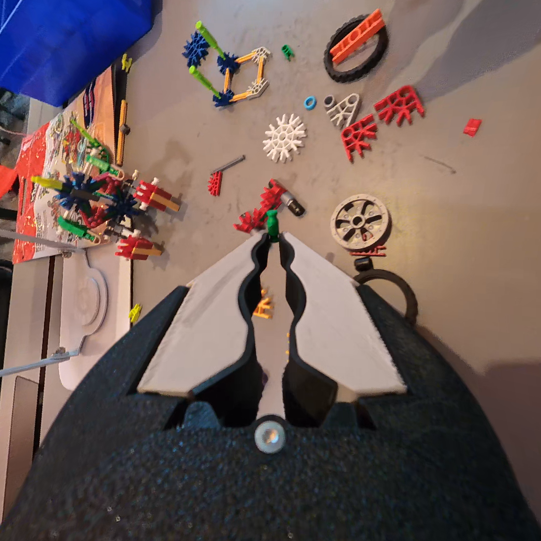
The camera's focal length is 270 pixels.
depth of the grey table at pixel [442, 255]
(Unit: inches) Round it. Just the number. 6
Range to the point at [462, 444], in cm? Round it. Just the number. 5
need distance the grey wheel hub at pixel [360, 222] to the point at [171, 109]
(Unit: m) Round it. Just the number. 0.26
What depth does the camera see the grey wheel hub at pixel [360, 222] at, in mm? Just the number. 184
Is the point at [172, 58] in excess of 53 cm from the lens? Nope
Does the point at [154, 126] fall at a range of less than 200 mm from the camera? Nope
